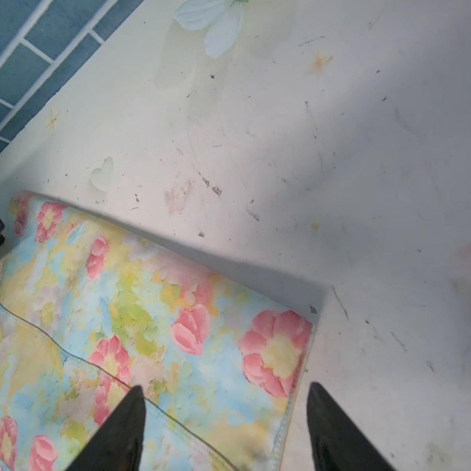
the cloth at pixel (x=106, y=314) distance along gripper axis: 109mm
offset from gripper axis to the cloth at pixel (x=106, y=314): left by 91mm, down by 58mm
